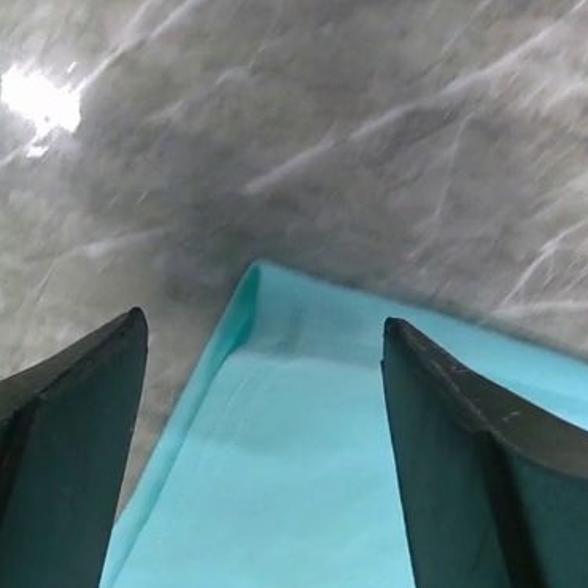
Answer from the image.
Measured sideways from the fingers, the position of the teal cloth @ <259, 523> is 0.3 centimeters to the left.
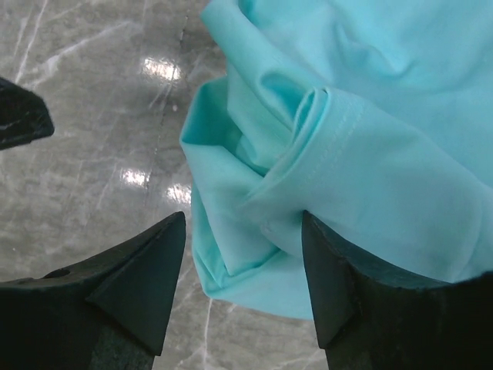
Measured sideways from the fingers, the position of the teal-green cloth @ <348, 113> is 4.3 centimeters to the right.
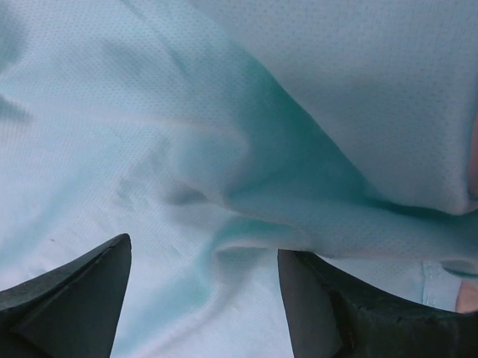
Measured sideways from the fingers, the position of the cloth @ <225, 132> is 0.9 centimeters to the right.
